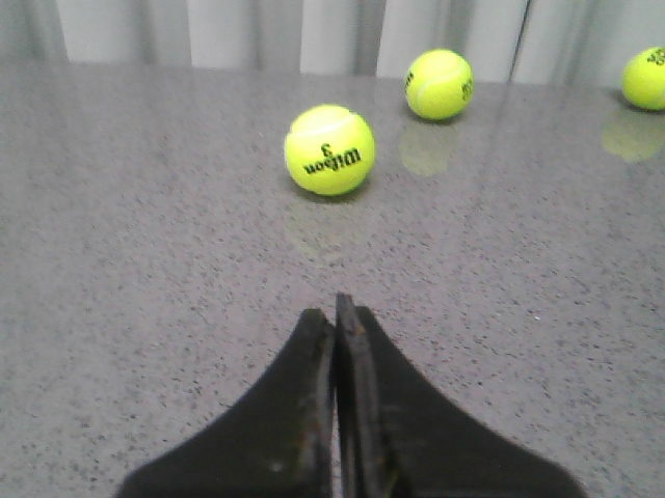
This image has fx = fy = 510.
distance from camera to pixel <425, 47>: 0.61 meters
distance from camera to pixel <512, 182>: 0.42 meters
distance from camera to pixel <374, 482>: 0.07 meters
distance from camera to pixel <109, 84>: 0.58 meters
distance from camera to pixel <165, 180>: 0.41 meters
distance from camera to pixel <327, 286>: 0.31 meters
